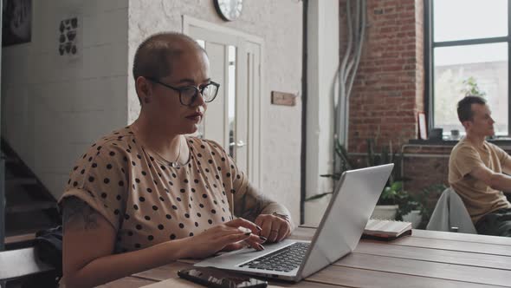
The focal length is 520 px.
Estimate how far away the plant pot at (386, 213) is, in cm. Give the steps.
Edge pixels: (372, 212), (396, 212)
Physical size ≈ 24.7 cm
Size in the image = 396 - 372 = 24 px
Distance from the camera = focal length · physical size / size in the image = 520 · 24.7 / 24 = 535.2 cm
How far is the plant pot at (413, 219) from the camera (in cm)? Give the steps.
Edge pixels: (402, 218), (422, 218)
Physical size ≈ 19.4 cm
Size in the image = 422 - 402 = 20 px
Distance from the camera = focal length · physical size / size in the image = 520 · 19.4 / 20 = 504.4 cm
